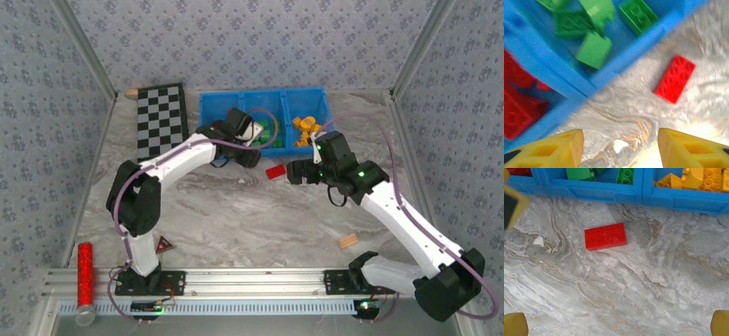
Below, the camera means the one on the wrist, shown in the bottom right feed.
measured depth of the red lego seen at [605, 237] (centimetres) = 28.9
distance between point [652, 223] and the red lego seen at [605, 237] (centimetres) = 8.0
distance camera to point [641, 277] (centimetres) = 28.4
